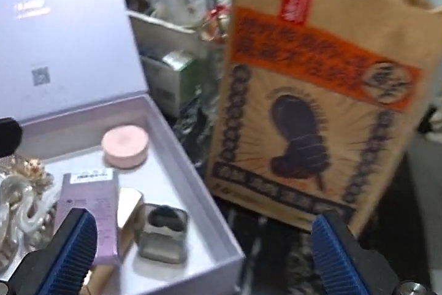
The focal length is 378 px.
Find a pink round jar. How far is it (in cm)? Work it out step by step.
Location: (123, 146)
Opposite edges: (102, 147), (149, 147)
Span in pixels = 149 − 102 = 47 px
Physical span ≈ 5.1 cm
Depth = focal length × physical span ÷ span in pixels = 378 × 5.1 ÷ 47 = 41.0 cm
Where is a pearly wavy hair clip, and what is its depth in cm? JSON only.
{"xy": [13, 224], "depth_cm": 29.9}
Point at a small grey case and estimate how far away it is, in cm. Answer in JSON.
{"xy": [163, 234], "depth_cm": 29.2}
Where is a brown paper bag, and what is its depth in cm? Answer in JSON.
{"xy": [326, 86], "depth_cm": 26.0}
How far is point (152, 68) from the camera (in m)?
0.450
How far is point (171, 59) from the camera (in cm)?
44.5
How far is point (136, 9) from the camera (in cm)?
53.0
